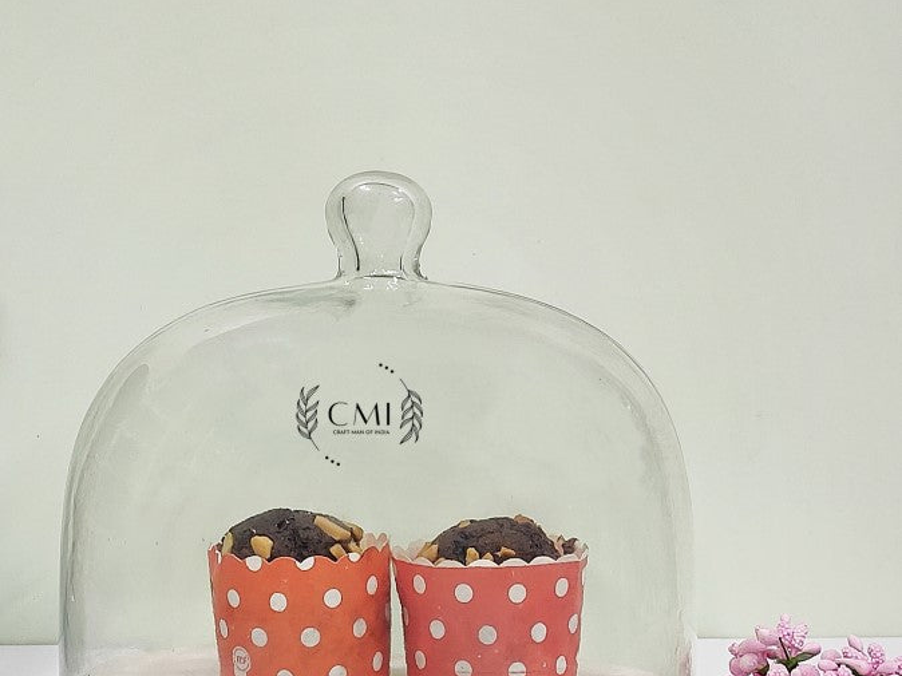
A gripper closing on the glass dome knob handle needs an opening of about 0.039 m.
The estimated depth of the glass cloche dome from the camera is 0.782 m.
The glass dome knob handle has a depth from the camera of 0.814 m.
